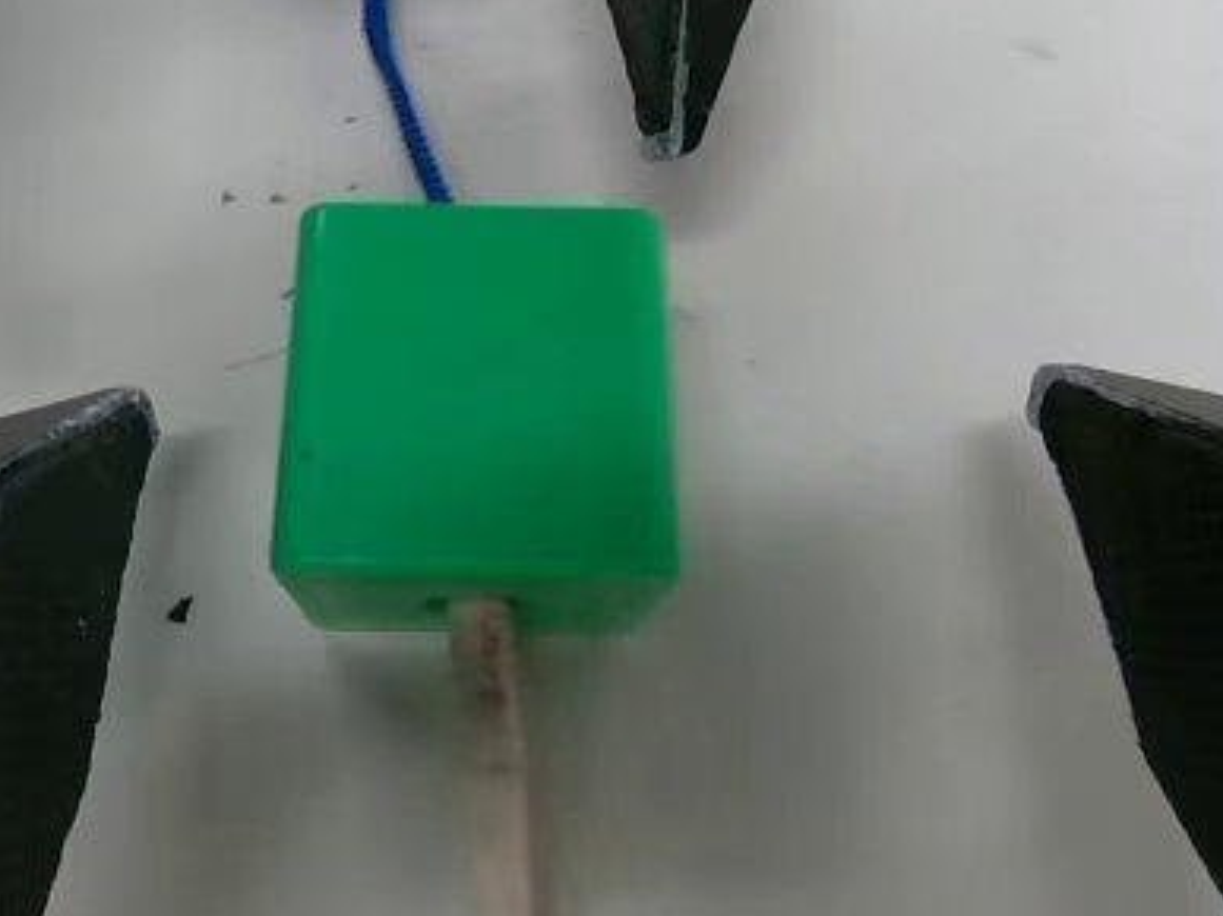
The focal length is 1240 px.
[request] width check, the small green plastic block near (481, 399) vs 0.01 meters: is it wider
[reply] yes
